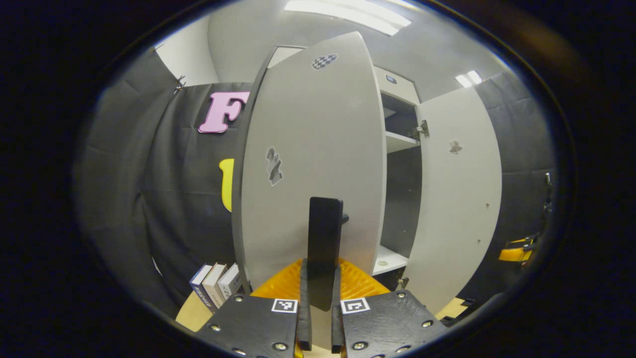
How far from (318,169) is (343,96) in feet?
0.352

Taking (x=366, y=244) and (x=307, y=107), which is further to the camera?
(x=307, y=107)

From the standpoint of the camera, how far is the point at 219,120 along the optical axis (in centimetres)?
70.8

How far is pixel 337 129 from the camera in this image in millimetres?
168

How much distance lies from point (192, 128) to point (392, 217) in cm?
109.7

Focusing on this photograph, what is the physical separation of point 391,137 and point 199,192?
864mm

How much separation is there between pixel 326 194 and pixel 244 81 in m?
1.120

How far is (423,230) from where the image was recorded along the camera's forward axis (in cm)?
37.4

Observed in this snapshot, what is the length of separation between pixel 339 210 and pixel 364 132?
0.310 feet

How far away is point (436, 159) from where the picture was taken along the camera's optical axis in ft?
1.133

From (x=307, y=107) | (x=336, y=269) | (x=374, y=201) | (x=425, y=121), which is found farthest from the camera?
(x=425, y=121)

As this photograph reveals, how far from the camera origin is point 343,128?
6.48 inches

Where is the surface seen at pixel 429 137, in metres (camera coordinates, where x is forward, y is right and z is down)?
(0.366, 0.330, -0.144)

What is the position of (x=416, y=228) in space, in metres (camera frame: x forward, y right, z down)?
(0.411, 0.314, 0.169)

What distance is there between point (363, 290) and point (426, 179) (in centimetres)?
43.4

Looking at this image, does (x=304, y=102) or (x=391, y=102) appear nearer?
(x=304, y=102)

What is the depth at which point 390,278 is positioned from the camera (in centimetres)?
45.1

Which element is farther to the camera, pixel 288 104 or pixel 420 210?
pixel 420 210

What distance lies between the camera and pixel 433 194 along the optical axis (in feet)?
1.161

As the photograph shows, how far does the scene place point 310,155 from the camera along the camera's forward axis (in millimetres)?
183

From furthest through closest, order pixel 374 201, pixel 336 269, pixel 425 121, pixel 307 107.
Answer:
pixel 425 121
pixel 307 107
pixel 374 201
pixel 336 269

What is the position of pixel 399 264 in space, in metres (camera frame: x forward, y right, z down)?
(0.416, 0.279, 0.318)

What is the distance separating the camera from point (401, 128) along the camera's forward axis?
0.485 meters
